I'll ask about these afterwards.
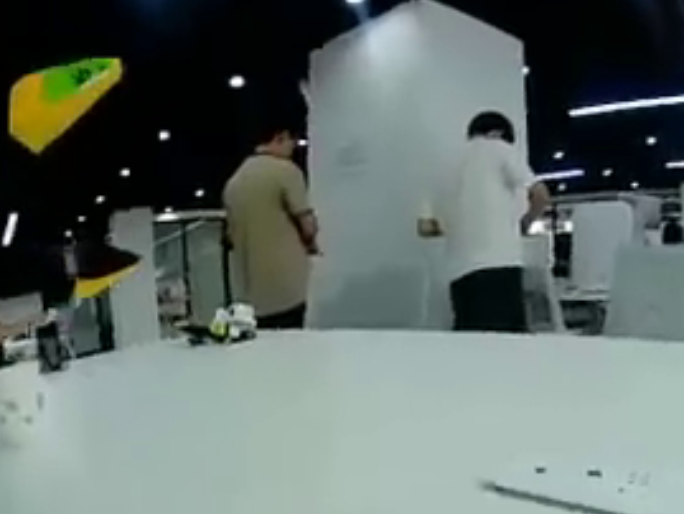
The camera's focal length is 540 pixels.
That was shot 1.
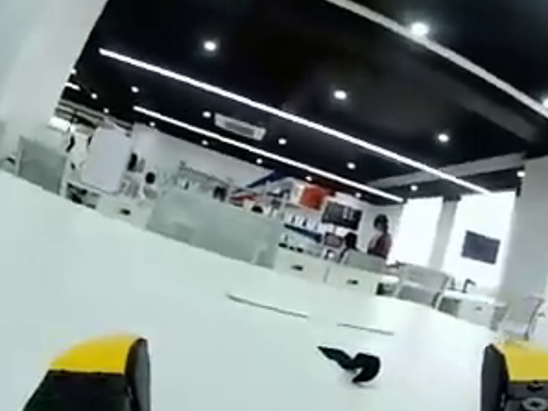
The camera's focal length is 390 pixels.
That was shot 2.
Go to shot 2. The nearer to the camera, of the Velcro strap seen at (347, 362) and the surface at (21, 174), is the Velcro strap seen at (347, 362).
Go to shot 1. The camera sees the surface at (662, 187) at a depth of 16.7 feet.
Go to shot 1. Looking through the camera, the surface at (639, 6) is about 10.7 feet away.
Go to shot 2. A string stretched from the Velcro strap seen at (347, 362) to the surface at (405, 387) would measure 0.2 feet.
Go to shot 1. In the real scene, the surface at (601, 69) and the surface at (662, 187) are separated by 5.6 feet, point to point.
